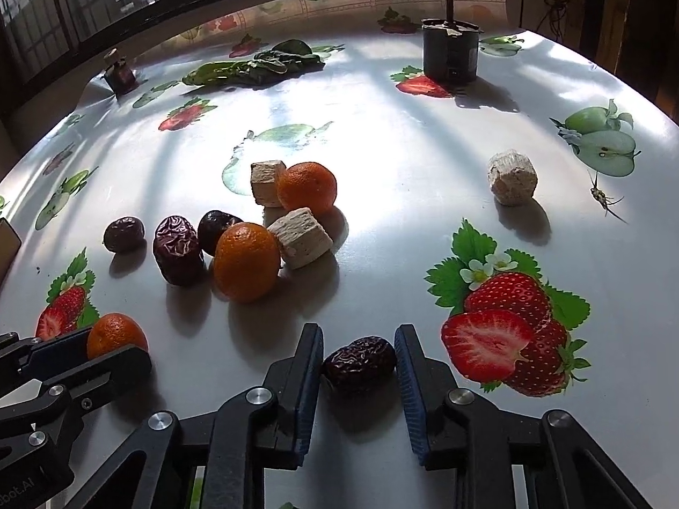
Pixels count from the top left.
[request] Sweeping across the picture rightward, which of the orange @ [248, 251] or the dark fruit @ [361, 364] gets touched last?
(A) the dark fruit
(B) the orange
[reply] A
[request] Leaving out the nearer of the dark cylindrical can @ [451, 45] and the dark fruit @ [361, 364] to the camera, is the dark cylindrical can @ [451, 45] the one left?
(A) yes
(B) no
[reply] A
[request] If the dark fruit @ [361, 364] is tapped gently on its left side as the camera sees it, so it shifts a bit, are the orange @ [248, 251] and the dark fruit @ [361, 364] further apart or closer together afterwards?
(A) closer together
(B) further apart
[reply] B
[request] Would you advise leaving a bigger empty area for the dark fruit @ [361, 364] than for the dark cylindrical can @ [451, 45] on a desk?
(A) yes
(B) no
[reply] B
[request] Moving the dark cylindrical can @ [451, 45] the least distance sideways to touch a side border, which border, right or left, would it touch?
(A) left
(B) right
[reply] B
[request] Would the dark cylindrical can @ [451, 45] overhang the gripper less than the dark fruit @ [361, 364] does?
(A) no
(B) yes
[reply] A
